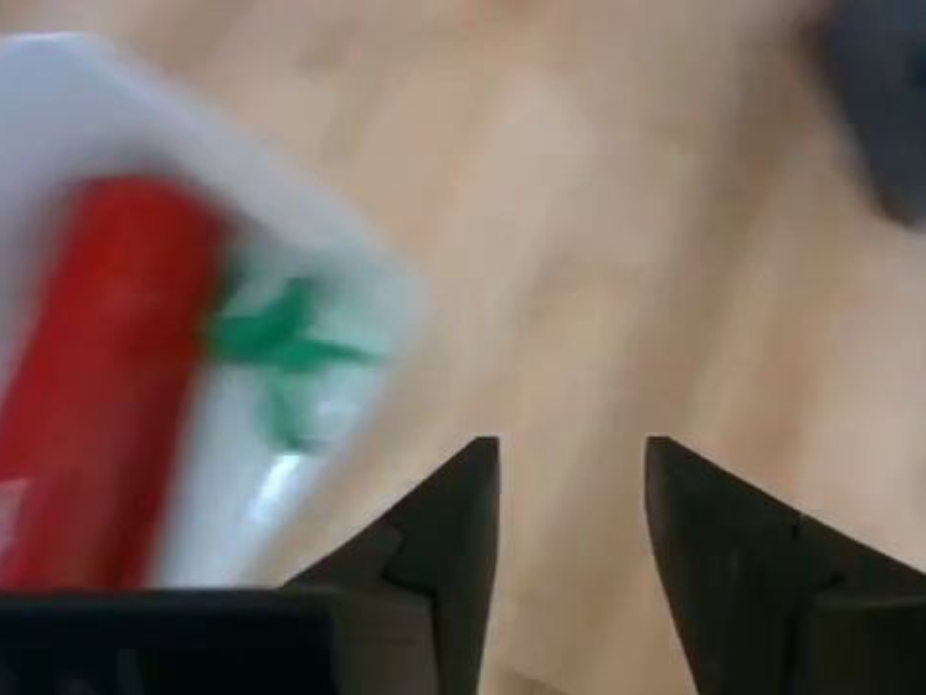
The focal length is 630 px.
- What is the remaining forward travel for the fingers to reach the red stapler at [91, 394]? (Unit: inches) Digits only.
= 2.4
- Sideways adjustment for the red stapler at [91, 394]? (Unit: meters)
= left: 0.128
